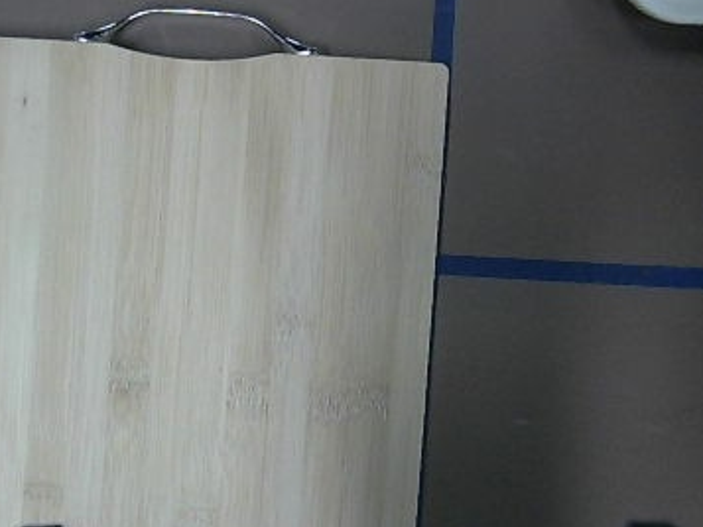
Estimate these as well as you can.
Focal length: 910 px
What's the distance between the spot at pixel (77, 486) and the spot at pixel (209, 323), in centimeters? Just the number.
10.3

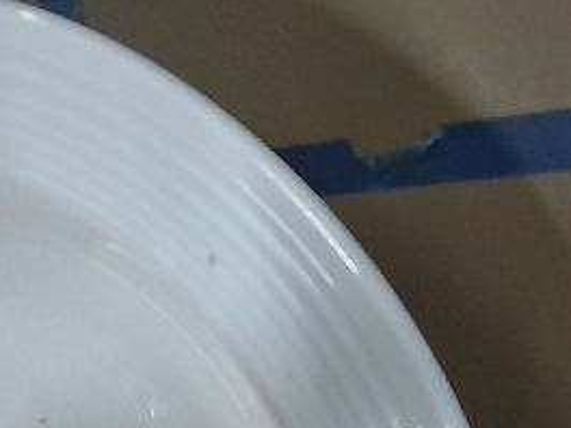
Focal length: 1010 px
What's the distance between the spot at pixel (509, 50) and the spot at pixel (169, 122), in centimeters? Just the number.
5.5

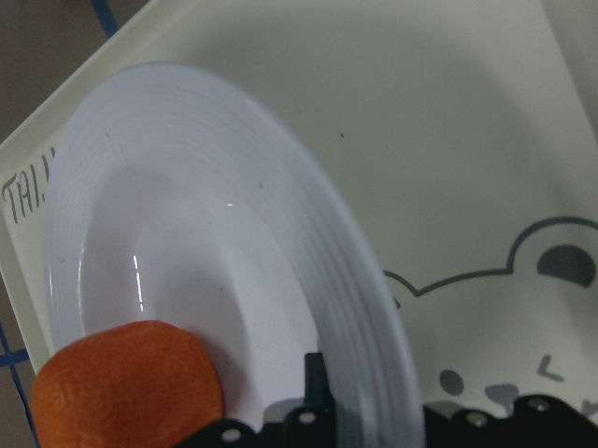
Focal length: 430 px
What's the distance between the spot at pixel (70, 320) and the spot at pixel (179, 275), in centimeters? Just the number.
6.8

